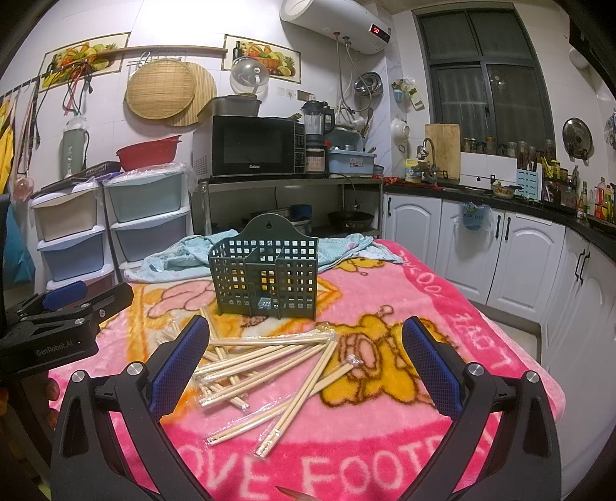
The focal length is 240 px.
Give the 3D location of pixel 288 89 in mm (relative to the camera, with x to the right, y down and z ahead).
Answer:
(-113, -1094, 1307)

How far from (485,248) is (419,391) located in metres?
1.25

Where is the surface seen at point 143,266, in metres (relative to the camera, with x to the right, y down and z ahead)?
(-0.454, 0.036, 0.550)

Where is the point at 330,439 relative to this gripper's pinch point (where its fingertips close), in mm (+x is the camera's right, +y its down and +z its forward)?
(22, 142, 45)

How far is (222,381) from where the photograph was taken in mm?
245

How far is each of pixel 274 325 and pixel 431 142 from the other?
5.763 feet

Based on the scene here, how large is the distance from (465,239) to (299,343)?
129.1cm

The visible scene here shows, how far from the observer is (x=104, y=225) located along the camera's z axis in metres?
0.66

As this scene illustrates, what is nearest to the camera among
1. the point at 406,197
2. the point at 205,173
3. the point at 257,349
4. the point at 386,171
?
the point at 257,349

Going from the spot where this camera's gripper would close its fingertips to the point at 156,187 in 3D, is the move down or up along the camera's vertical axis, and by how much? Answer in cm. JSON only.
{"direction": "up", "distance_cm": 27.6}

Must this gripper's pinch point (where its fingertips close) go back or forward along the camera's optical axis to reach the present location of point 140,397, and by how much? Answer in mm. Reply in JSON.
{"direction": "back", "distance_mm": 79}

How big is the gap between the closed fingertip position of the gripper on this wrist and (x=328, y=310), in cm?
29.0

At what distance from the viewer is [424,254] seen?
1.41 meters

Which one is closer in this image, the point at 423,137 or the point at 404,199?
the point at 404,199

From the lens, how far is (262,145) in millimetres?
926

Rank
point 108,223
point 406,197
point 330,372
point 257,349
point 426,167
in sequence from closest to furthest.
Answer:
point 330,372 → point 257,349 → point 108,223 → point 406,197 → point 426,167

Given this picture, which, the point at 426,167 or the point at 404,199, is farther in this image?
the point at 426,167

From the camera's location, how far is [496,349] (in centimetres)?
25.4

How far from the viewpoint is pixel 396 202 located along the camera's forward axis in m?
1.49

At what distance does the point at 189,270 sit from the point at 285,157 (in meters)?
0.68

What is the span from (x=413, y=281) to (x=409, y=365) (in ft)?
0.90

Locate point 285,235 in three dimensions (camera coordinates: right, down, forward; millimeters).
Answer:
(-35, -32, 414)

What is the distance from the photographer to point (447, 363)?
2.78 inches

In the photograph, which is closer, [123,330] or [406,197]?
[123,330]

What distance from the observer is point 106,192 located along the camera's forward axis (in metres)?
0.61

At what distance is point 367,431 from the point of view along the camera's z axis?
18.0cm

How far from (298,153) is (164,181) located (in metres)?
0.62
